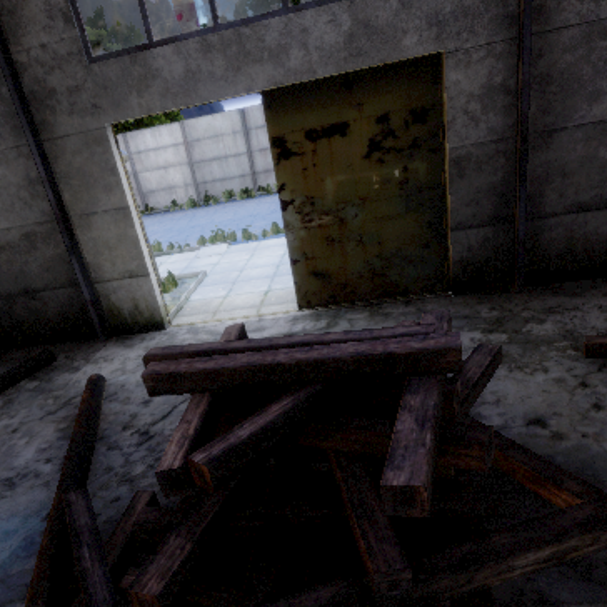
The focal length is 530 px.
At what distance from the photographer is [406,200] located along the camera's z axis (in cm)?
974

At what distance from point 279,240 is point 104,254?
7.20 meters

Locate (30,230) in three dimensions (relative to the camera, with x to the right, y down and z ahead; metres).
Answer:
(-5.32, -1.35, 10.31)

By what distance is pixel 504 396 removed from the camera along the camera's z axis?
6.68m

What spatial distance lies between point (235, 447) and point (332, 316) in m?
6.61

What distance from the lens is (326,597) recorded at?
319cm

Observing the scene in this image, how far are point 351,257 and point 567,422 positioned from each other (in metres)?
5.12

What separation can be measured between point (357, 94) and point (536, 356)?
4.98 metres

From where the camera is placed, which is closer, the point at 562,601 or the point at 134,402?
the point at 562,601

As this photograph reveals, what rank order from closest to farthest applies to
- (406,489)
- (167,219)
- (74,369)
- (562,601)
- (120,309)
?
(406,489) → (562,601) → (74,369) → (120,309) → (167,219)

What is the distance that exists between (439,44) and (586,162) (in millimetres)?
2941

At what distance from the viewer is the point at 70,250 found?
10119 mm

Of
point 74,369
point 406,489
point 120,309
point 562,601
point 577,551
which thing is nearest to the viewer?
point 406,489

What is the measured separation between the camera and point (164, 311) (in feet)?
35.6

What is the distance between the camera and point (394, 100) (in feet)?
30.3

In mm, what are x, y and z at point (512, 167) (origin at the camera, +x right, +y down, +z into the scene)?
(3309, -2084, 9203)

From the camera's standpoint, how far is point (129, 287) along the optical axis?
1055cm

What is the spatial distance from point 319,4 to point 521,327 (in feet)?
18.8

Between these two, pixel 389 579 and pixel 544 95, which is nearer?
pixel 389 579

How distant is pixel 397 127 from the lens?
9347 mm

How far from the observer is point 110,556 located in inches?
183

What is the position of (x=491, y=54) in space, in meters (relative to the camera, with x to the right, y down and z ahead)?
(2.72, -3.58, 8.70)

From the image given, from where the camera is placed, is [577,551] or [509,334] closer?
[577,551]
